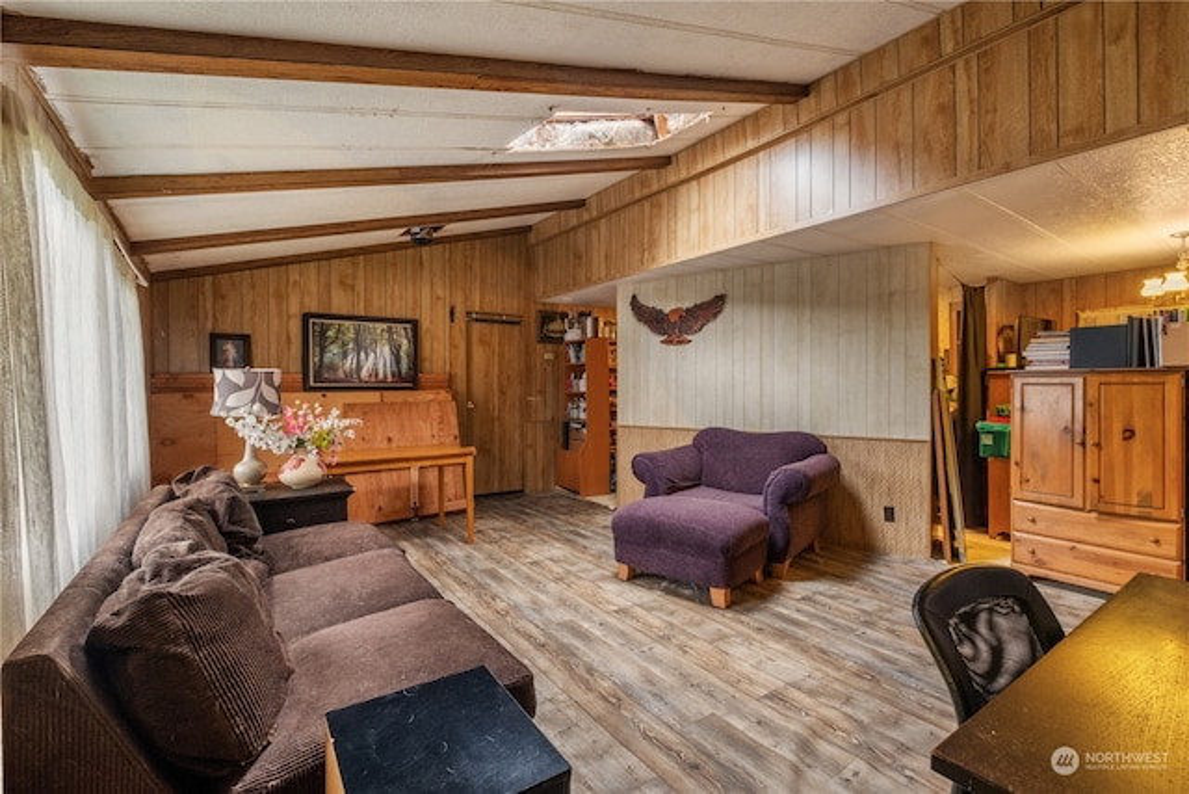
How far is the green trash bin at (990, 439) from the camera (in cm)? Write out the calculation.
Edges: (987, 420), (987, 458)
Physical size ~ 29.5 cm
Size in the image = 458 - 420 = 38 px
Focal length ~ 540 px
Depth = focal length * physical size / size in the image = 540 * 29.5 / 38 = 419.2 cm
